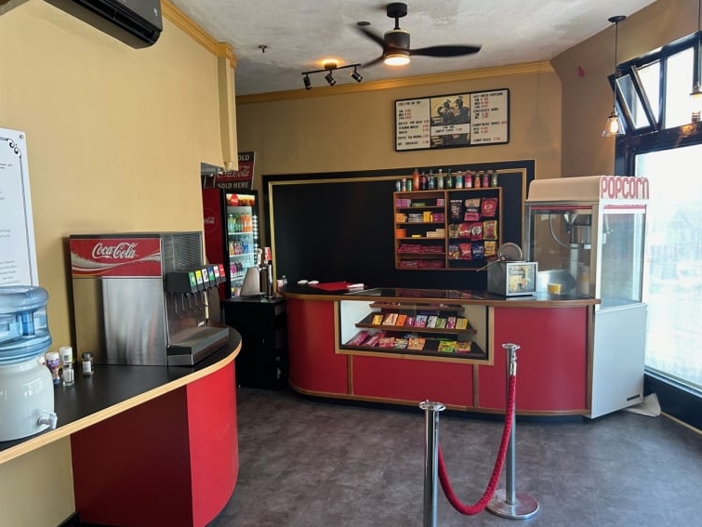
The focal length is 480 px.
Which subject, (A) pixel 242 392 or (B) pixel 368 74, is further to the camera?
(B) pixel 368 74

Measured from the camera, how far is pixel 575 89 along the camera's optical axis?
576 cm

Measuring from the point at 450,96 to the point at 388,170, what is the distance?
1.27 metres

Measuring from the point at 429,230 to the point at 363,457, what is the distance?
147 inches

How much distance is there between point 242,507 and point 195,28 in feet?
13.5

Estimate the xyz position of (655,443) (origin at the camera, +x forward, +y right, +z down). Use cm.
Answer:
(380, 239, 142)

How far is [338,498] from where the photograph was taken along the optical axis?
3133mm

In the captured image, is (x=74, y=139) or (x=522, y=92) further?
(x=522, y=92)

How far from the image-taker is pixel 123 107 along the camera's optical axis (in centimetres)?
348

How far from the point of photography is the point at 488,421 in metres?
4.27

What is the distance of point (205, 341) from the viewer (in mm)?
2810

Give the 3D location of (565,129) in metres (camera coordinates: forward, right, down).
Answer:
(6.01, 2.67, -1.67)

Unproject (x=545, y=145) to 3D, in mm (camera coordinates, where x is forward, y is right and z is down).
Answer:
(6179, 2486, -1511)

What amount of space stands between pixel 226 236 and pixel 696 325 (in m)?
5.07

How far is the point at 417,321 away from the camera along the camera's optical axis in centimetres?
454

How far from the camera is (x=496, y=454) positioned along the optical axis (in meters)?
3.65

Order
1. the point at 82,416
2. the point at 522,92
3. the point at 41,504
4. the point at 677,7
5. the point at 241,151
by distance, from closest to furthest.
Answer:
the point at 82,416, the point at 41,504, the point at 677,7, the point at 522,92, the point at 241,151

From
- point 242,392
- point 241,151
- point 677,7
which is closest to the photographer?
point 677,7

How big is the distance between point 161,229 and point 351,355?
2051 millimetres

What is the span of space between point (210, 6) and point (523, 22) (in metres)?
2.97

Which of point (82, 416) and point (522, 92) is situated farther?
point (522, 92)

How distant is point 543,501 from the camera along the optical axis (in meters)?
3.05

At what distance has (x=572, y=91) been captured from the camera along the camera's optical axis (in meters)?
5.82
